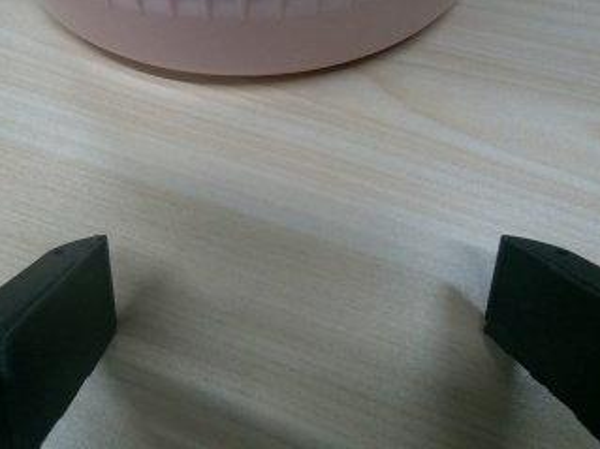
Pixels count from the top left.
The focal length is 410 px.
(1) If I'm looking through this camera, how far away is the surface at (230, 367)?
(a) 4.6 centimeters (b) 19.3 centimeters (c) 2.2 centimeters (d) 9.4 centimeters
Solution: d
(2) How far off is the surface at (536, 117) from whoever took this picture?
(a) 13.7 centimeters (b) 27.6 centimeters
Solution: a
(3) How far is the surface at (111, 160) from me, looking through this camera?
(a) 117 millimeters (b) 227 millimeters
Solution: a
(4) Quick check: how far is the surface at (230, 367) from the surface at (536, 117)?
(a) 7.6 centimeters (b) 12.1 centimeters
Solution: b
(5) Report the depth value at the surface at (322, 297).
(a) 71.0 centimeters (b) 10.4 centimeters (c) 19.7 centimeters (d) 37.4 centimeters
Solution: b
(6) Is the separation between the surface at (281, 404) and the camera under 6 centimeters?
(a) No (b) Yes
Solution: a
